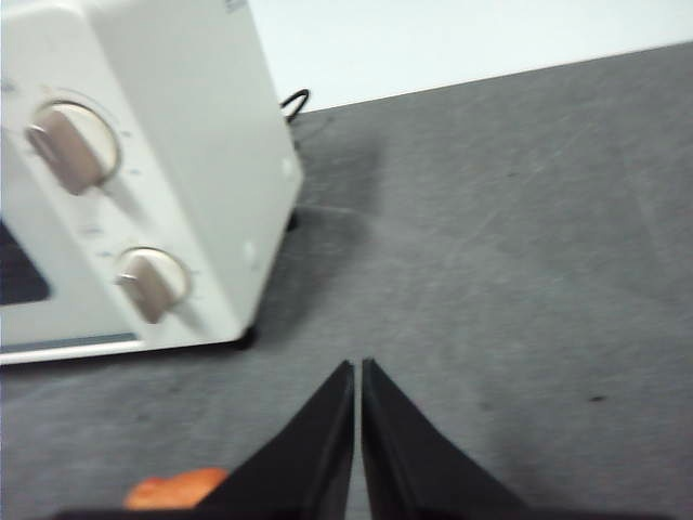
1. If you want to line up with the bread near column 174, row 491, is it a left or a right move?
Left
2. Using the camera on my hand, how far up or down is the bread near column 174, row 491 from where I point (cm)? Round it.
Down by 9 cm
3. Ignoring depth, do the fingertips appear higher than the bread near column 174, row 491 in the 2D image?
Yes
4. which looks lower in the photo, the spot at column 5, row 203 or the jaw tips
The jaw tips
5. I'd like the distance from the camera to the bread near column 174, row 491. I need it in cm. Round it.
Roughly 20 cm
